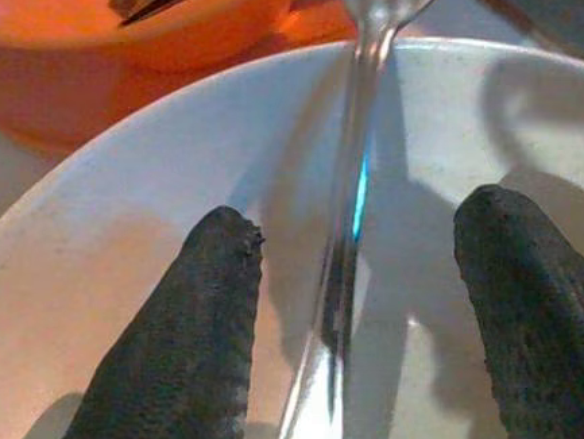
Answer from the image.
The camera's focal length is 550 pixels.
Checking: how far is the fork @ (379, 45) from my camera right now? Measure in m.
0.126 metres.
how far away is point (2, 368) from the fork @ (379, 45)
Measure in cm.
I'd say 10.4 centimetres.
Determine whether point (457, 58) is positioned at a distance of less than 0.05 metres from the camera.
nope
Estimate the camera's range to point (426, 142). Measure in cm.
It's 12.6 centimetres away.
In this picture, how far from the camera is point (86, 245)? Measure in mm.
It's 119 millimetres away.
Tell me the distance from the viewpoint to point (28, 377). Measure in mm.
Roughly 109 millimetres from the viewpoint.
